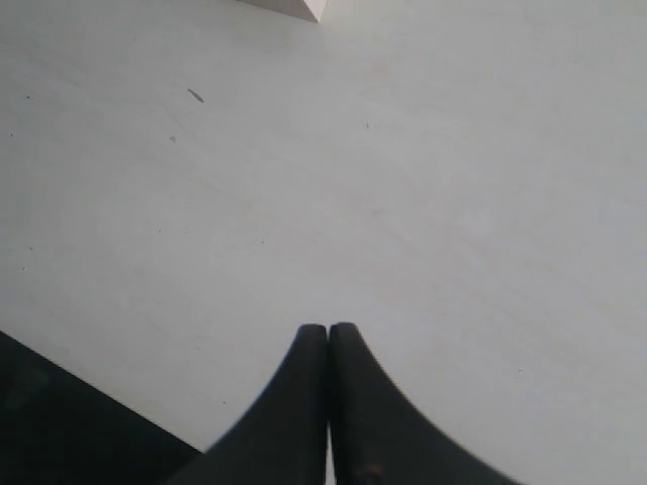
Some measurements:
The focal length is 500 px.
In camera coordinates, the point at (154,100) has a depth of 340 mm.
The point at (331,165) is at a depth of 313 mm.
From the lens, the point at (501,323) is about 294 mm away.
The point at (350,31) lies at roughly 306 mm from the camera.
Judging by eye, the point at (219,77) is 328 mm from the camera.
The distance from the camera to the point at (579,416) is 286 mm.
